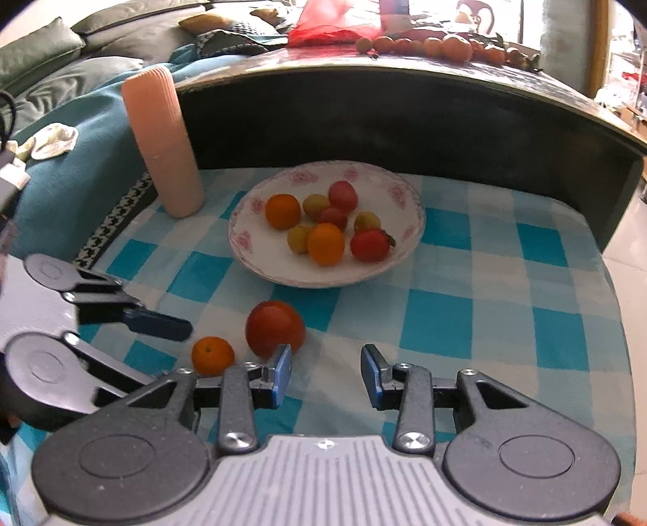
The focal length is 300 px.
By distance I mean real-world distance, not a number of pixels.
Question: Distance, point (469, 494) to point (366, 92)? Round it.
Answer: Point (469, 494) and point (366, 92) sit about 31cm from each other.

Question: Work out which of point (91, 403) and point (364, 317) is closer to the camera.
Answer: Of point (91, 403) and point (364, 317), the camera is closer to point (91, 403).

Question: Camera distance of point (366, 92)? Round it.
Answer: Point (366, 92) appears at a camera distance of 26cm.

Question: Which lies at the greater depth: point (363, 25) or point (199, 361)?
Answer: Of point (363, 25) and point (199, 361), the more remote from the camera is point (363, 25).

